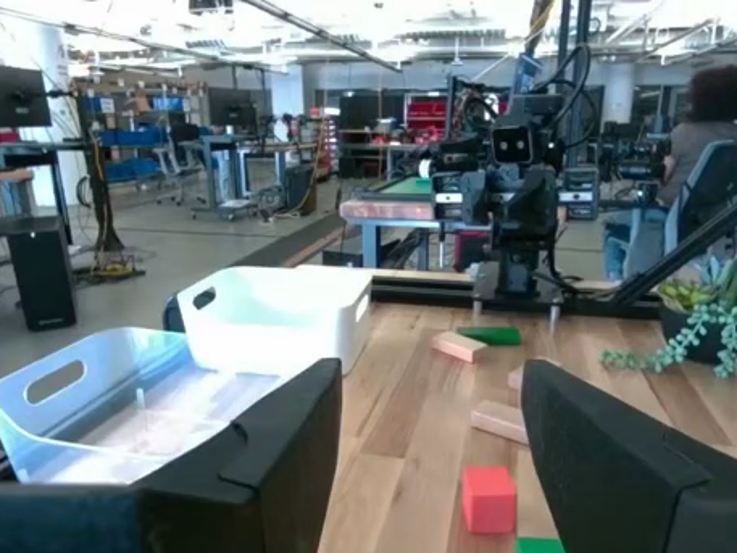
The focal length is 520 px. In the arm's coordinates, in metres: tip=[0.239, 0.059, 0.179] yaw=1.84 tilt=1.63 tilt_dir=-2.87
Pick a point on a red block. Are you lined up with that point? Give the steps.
Red block: at (489, 489)
Going straight down, the gripper lands: below the image
Error right in the image ≈ 0.048 m
Error up in the image ≈ 0.194 m
Image right, in the arm's axes = (cos(yaw), sin(yaw)) = (cos(1.84), sin(1.84)) = (-0.266, 0.964)
Image up, in the arm's axes = (-sin(yaw), cos(yaw)) = (-0.964, -0.266)
Move = error right · image right + error up · image up = 0.048 · (-0.266, 0.964) + 0.194 · (-0.964, -0.266) = (-0.200, -0.005) m
Target = tip + move = (0.239, 0.059) + (-0.200, -0.005) = (0.039, 0.054) m
Length of the move = √((-0.200)² + (-0.005)²) = 0.200 m
Lined up (within 0.02 m)? 0.200 ≥ 0.02, so no
